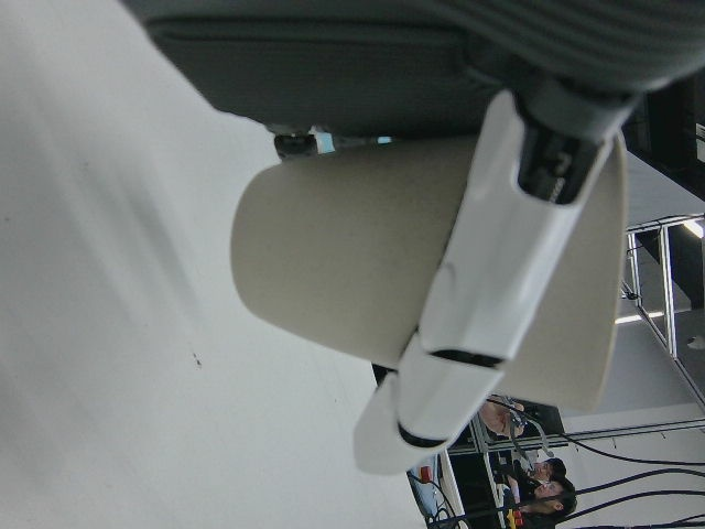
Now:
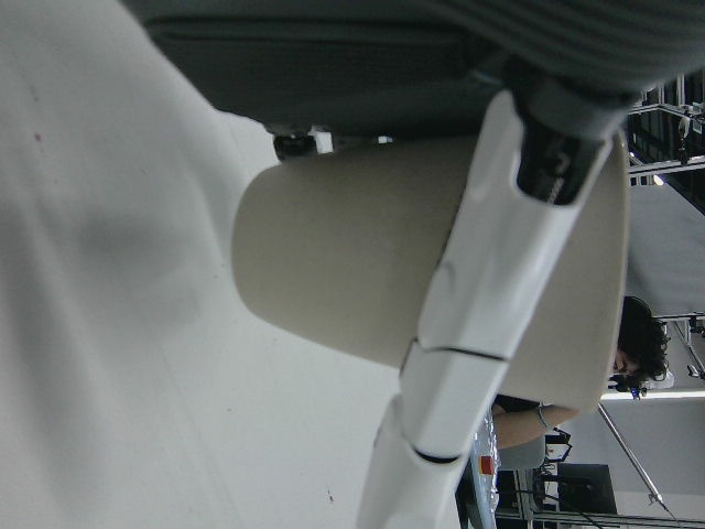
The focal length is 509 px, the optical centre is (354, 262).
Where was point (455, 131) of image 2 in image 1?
on the gripper
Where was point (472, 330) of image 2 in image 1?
moved
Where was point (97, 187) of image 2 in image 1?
out of view
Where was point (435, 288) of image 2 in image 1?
moved
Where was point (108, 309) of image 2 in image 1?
out of view
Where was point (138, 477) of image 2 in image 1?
out of view
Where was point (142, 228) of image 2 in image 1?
out of view
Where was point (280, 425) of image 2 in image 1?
[104, 263]
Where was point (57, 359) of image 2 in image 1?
out of view
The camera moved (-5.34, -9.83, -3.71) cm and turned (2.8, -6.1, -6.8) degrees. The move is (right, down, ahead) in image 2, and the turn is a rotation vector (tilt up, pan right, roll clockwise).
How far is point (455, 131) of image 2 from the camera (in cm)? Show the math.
In image 1: it moves with the camera, so can't triangulate
Depth by eye ≈ 10.7 cm
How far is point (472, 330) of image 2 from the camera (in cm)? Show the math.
In image 1: it moved, so can't triangulate
Depth by eye ≈ 8.2 cm
